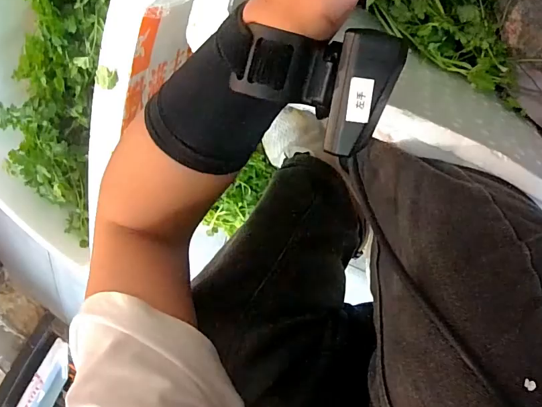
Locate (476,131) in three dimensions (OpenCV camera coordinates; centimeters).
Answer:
(14.9, -5.2, 27.0)

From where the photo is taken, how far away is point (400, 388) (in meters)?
0.176

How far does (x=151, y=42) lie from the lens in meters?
0.331

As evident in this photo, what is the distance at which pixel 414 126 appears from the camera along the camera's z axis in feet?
0.839

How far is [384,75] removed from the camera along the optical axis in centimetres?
19.6

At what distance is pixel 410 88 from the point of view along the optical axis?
0.295 metres

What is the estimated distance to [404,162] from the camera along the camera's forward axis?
253 mm

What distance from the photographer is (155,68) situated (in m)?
0.365

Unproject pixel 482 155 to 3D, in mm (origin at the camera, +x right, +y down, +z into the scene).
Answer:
(141, -32, 251)

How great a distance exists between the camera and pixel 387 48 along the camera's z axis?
0.191m

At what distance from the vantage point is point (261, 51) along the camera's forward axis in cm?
19.5
